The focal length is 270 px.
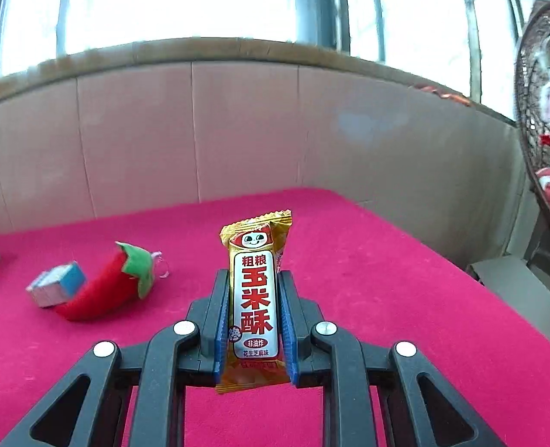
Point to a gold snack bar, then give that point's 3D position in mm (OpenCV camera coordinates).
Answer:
(256,301), at (-7, 30, 100)

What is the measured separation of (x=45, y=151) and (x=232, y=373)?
0.468 meters

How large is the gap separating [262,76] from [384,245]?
34.3 centimetres

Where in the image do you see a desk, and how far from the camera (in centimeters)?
(406, 322), 21.0 centimeters

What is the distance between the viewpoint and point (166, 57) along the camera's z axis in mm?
372

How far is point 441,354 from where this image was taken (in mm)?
172

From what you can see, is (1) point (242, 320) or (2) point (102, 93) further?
(2) point (102, 93)

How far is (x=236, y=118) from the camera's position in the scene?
0.433 m

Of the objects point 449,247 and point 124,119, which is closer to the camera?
point 124,119

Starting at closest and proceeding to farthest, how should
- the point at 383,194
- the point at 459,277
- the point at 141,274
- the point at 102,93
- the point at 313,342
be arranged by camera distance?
the point at 313,342, the point at 141,274, the point at 459,277, the point at 102,93, the point at 383,194

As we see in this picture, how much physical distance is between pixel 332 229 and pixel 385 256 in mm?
92

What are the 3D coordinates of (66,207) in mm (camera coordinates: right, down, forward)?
(-369, -26, 366)

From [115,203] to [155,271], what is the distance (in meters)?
0.209

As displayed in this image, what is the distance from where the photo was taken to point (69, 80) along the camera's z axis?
29.8 cm

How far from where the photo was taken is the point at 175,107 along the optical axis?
1.263 feet

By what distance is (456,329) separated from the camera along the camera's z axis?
193 millimetres

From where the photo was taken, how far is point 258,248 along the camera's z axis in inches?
4.51

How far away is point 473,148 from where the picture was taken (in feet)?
2.555

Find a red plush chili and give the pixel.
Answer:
[109,288]

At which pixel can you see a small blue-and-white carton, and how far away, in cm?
(56, 284), 18.8 cm

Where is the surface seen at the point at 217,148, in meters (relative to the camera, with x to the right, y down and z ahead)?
(-0.099, -0.131, 0.442)
